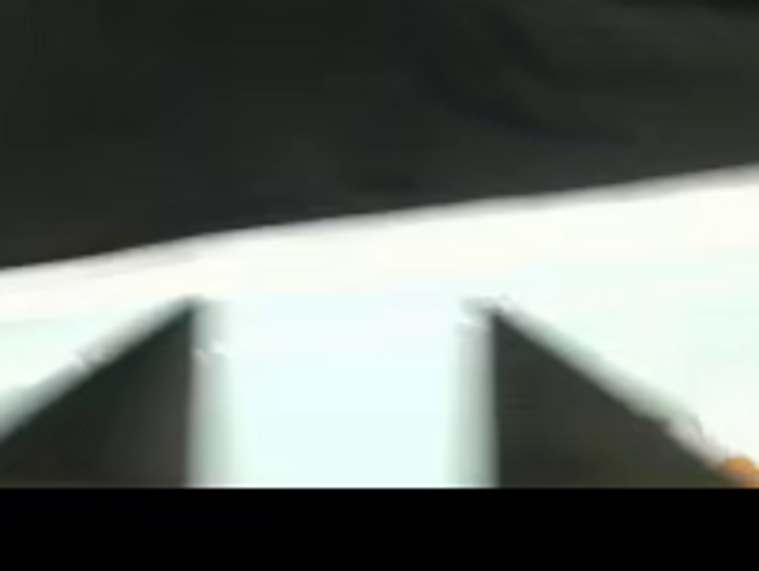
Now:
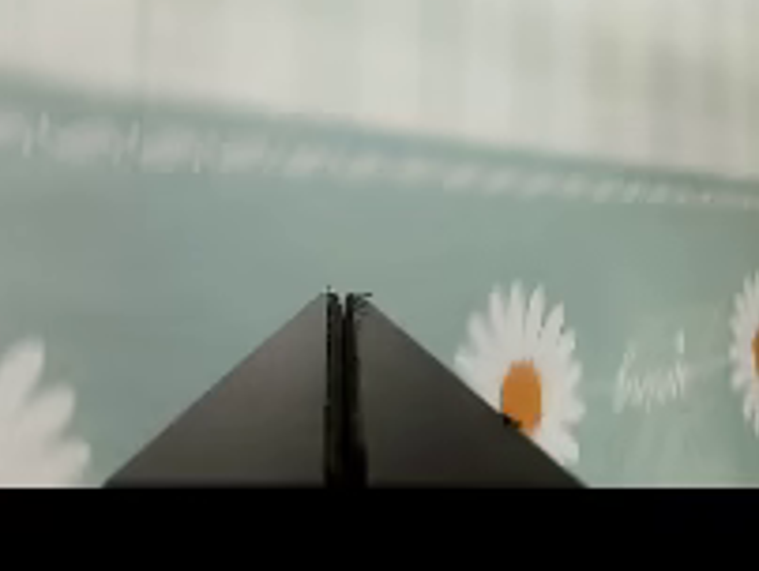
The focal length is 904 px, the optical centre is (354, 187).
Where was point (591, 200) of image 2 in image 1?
out of view
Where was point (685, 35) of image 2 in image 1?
out of view
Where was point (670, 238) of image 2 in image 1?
out of view
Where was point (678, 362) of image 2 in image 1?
out of view
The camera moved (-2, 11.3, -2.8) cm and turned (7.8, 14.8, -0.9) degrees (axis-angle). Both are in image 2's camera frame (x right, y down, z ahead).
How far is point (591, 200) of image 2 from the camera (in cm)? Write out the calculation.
Same point in image 1: out of view, so can't triangulate
Depth: about 54.3 cm
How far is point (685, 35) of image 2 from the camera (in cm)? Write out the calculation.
Same point in image 1: out of view, so can't triangulate
Depth: about 64.1 cm
